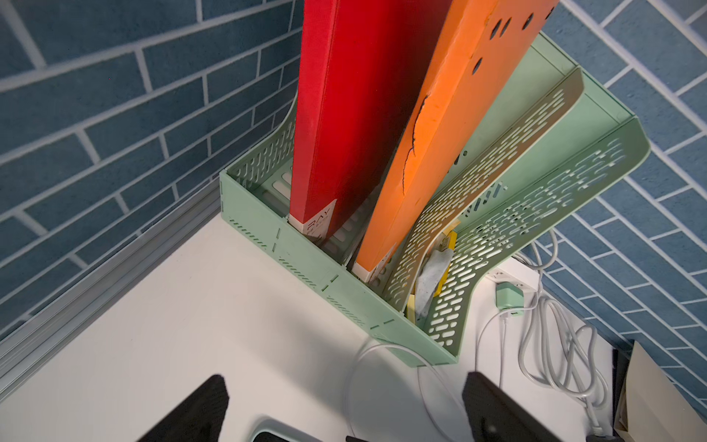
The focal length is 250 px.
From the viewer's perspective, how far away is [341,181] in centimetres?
27.7

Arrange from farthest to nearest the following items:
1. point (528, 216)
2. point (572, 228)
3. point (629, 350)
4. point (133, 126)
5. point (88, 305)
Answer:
point (629, 350) → point (572, 228) → point (528, 216) → point (88, 305) → point (133, 126)

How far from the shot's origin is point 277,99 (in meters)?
0.42

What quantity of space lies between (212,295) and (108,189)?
0.15 m

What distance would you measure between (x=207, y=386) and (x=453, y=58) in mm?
170

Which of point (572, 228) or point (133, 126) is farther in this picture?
point (572, 228)

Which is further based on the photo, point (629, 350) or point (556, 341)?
point (629, 350)

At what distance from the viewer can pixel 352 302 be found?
308 millimetres

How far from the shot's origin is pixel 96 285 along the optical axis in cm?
27.0

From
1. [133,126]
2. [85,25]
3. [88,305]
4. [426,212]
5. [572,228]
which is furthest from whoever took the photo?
[572,228]

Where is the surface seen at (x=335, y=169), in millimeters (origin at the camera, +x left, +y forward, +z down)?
(10, 246, -62)

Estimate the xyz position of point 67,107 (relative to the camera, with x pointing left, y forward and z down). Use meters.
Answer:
(0.205, 0.183, -0.090)

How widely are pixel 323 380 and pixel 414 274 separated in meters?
0.16

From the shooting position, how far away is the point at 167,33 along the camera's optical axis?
0.21 m

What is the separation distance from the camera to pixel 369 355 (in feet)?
1.09

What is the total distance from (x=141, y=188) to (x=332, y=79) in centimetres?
26.8

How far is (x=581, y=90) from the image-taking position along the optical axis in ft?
0.77

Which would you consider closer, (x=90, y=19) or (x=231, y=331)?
(x=90, y=19)

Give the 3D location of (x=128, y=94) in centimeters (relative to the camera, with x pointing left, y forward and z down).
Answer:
(18.8, 21.5, -11.6)

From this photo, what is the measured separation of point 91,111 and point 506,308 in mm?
596

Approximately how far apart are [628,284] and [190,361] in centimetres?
74.0

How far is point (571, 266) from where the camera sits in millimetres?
511

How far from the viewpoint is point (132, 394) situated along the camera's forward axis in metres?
0.24
